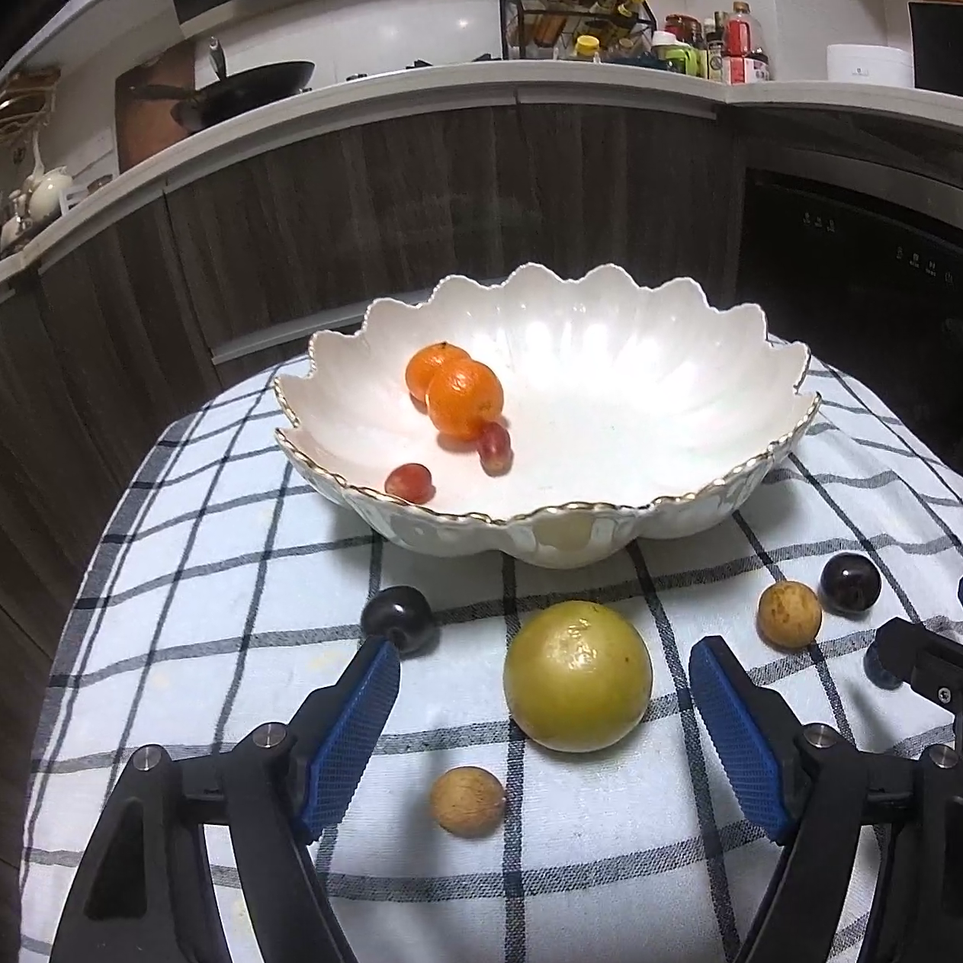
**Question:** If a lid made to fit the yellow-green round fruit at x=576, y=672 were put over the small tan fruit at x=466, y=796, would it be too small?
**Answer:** No.

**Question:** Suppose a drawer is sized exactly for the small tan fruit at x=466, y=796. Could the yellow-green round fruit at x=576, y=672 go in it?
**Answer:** No.

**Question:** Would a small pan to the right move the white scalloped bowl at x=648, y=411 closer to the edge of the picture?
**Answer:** No.

